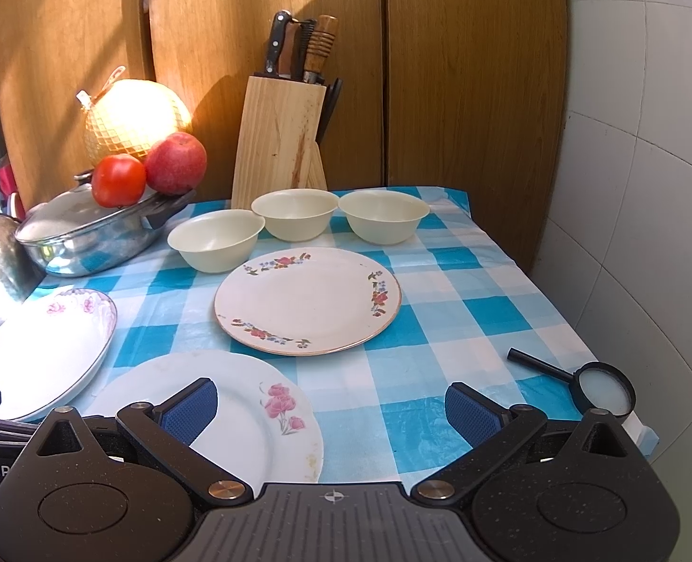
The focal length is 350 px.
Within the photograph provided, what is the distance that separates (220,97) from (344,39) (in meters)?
0.216

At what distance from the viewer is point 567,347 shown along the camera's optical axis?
28.2 cm

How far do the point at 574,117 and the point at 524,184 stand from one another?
0.604 feet

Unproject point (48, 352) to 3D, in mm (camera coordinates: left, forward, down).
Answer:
(297, 256, 66)

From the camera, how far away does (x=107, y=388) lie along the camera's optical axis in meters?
0.214

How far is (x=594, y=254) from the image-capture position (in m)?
0.547

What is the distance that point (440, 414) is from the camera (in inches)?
8.99

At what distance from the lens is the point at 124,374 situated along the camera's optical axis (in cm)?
22.7

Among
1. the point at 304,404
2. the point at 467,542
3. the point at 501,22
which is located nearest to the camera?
the point at 467,542

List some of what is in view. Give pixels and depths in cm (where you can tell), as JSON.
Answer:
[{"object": "blue-and-white checked cloth", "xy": [467, 310], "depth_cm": 33.0}, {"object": "gold-rimmed floral plate", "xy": [309, 300], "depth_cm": 33.6}, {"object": "magnifying glass", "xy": [591, 383]}]

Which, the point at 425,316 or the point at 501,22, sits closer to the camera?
the point at 425,316

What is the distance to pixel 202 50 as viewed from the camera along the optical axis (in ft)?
1.431

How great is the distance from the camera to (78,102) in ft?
1.434

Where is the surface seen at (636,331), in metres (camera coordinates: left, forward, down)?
(-0.487, 0.440, 0.074)

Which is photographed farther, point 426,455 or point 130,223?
point 130,223

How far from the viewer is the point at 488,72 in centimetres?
50.7

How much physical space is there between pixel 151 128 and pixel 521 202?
2.221 ft

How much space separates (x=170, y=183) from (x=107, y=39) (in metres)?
0.348
